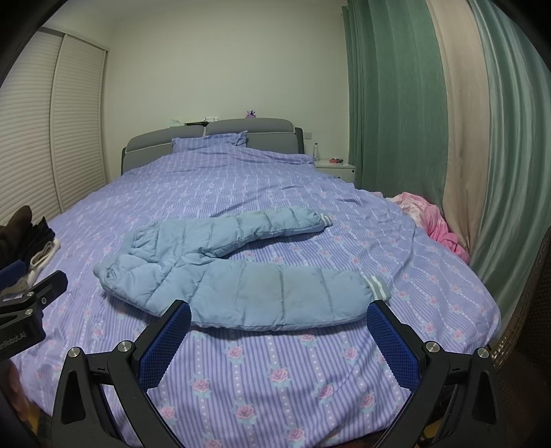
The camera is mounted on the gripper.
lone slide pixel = not in view
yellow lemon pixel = not visible
